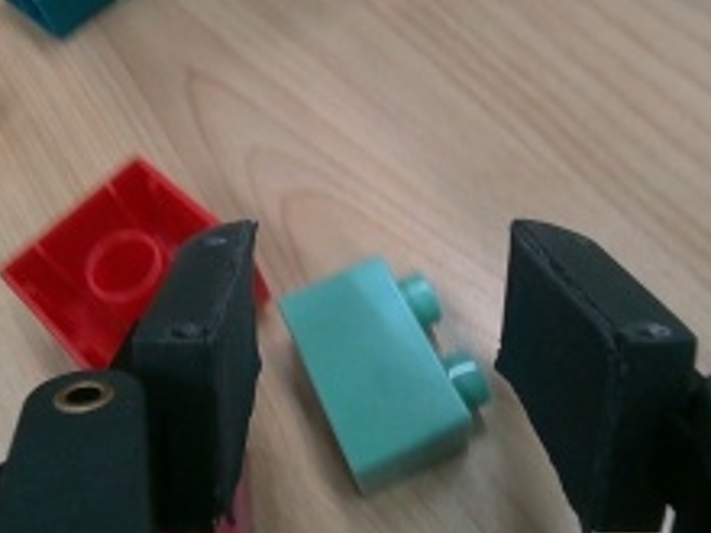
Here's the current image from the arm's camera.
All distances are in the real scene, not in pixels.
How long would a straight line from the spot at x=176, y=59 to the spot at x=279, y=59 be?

About 27 millimeters, straight-line.

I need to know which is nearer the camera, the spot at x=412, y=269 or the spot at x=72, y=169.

I'd say the spot at x=412, y=269.

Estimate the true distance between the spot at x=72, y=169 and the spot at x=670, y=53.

About 134 millimeters.

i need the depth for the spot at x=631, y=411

Depth: 72 millimeters.

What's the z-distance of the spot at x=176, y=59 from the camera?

Approximately 170 millimeters.

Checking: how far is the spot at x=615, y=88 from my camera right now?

Looks like 149 millimeters.

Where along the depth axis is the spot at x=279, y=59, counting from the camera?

165 millimeters or so.

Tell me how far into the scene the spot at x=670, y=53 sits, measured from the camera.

About 152 millimeters.

